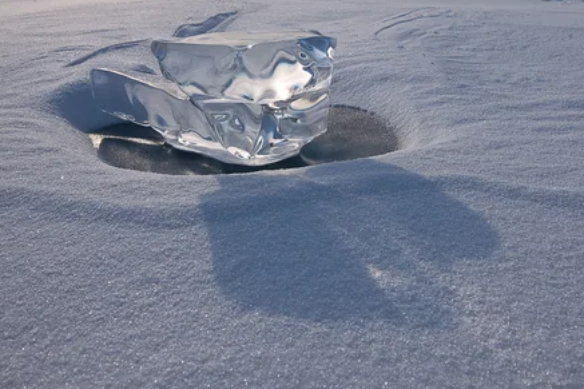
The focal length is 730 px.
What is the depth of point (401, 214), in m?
0.941
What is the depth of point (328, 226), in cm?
91.4
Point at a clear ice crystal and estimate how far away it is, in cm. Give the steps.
Position in the image: (230, 92)
Endpoints: (96, 98), (329, 87)
Size in pixels = √((329 - 96)² + (98 - 87)²) = 233 px
Actual size ≈ 38.0 cm
Depth = focal length · actual size / size in pixels = 730 · 38.0 / 233 = 119.1 cm
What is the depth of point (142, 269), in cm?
83.7
